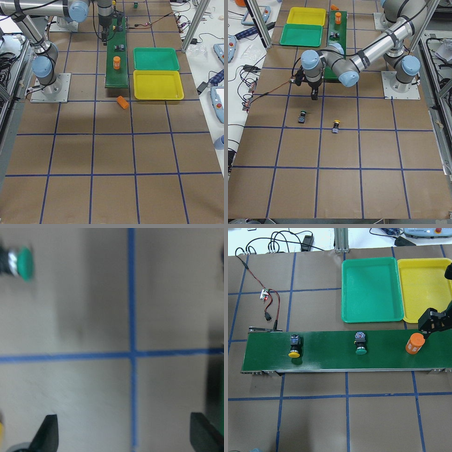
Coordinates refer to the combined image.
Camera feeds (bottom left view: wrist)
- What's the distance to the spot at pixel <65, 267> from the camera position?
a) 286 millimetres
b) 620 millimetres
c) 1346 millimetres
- a)
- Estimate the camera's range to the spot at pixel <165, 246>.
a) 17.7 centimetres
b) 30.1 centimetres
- b)
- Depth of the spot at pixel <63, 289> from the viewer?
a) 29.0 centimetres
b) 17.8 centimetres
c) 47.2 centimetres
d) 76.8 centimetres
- a)
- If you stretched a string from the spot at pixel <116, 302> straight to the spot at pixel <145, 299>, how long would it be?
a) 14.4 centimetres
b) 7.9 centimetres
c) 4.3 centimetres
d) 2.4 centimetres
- c)
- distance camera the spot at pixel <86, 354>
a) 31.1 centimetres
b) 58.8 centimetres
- a)
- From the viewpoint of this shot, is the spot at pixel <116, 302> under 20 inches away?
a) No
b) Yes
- b)
